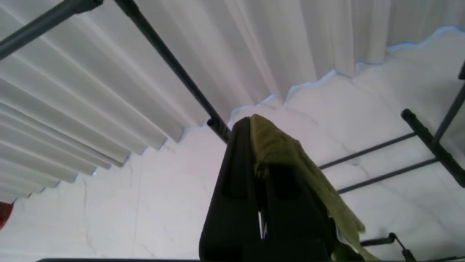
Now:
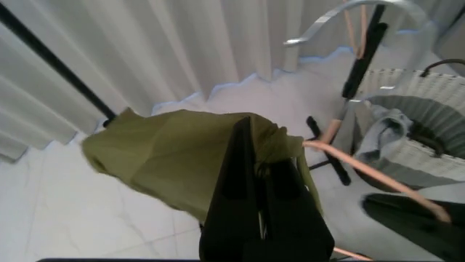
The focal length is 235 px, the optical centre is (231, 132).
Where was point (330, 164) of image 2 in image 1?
[439, 162]
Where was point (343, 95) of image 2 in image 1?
[459, 77]
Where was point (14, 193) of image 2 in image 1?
[123, 191]
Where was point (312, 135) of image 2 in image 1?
[410, 130]
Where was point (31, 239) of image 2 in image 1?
[137, 230]
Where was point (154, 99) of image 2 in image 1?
[233, 104]
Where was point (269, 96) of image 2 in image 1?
[352, 92]
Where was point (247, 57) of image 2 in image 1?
[326, 54]
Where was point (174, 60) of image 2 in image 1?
[252, 65]
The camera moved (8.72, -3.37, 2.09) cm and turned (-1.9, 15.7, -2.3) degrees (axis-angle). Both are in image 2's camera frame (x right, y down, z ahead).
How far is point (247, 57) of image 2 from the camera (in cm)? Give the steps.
Match in image 1: (326, 54)
Lens distortion: small
With the camera's turn undone = (326, 54) rotated by (1.9, -15.7, 2.3) degrees = (261, 53)
Shift in x = 261 - 247 = 14 px
Pixels from centre = 261 - 231 = 30 px
Depth = (focal length * move right - pixels from centre * move ahead) / shift = (235 * 8.72 - 30 * 2.09) / 14 = (2049.2 - 62.7) / 14 = 1986.5 / 14 = 141.9 cm
